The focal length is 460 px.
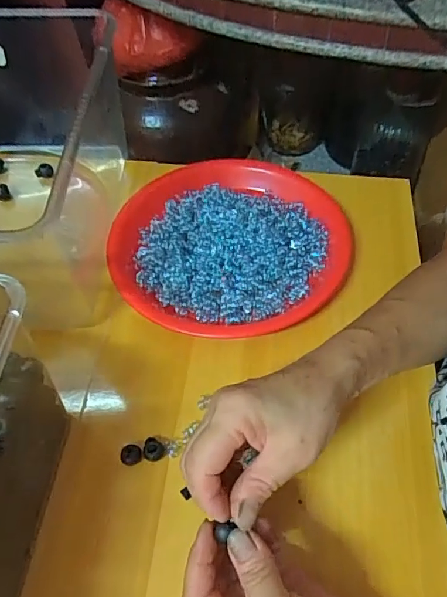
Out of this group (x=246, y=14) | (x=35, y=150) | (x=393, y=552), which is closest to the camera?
(x=393, y=552)

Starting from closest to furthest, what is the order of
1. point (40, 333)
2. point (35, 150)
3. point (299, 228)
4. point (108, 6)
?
point (40, 333) < point (299, 228) < point (35, 150) < point (108, 6)

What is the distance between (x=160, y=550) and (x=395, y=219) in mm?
462

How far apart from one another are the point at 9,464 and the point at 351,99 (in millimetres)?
1249

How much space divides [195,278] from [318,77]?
3.071 ft

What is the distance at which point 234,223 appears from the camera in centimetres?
47.4

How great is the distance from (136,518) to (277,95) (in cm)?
114.3

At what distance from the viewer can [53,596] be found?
31.0cm

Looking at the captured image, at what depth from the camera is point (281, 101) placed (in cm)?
126.1

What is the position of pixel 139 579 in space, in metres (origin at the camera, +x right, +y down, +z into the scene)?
(-0.057, 0.195, 0.313)

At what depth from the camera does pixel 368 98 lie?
4.107 feet

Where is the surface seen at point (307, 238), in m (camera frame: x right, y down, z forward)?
(0.088, -0.059, 0.470)

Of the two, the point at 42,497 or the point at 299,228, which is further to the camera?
the point at 299,228

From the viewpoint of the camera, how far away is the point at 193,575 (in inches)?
9.83

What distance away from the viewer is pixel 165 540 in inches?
12.86

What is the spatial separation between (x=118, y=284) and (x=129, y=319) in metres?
0.034

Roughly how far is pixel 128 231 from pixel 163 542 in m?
0.293

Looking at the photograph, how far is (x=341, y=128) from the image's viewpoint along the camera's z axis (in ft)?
4.522

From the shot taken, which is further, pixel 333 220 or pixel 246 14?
pixel 246 14

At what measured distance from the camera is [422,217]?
44.76 inches

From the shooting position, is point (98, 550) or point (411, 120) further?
point (411, 120)

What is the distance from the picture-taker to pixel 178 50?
97.9 cm

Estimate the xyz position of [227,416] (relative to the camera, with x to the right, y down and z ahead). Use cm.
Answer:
(0.3, 6.5, 25.2)
